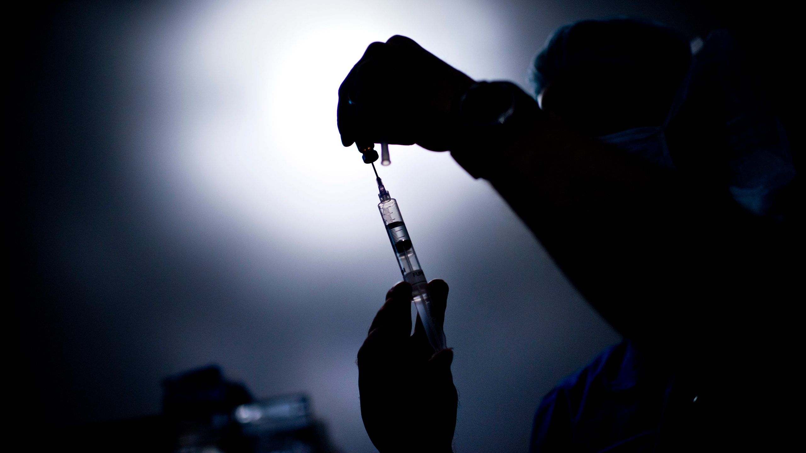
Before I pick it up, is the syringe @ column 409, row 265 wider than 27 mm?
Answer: no
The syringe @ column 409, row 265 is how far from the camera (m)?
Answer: 0.275 m, roughly.
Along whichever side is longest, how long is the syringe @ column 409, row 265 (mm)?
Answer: It's about 140 mm long.
